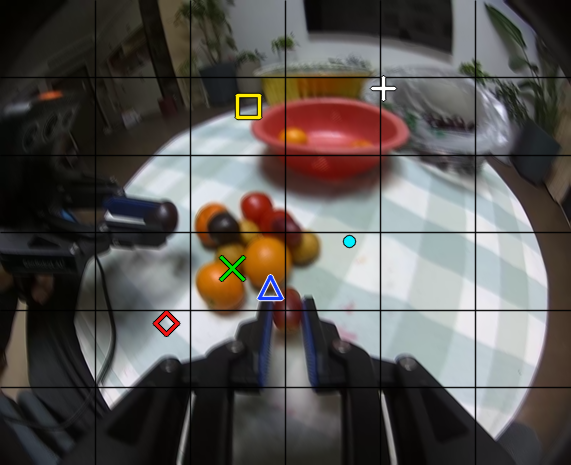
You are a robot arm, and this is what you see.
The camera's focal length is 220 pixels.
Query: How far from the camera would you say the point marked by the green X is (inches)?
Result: approx. 6.0 inches
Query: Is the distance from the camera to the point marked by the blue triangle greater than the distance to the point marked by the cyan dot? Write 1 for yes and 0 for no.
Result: 0
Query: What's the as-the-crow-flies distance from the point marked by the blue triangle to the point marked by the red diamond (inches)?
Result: approx. 3.8 inches
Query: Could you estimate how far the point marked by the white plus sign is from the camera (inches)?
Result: approx. 11.0 inches
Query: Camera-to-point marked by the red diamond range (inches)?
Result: approx. 6.2 inches
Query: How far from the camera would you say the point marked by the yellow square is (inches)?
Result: approx. 72.5 inches
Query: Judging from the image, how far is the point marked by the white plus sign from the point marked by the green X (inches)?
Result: approx. 15.0 inches
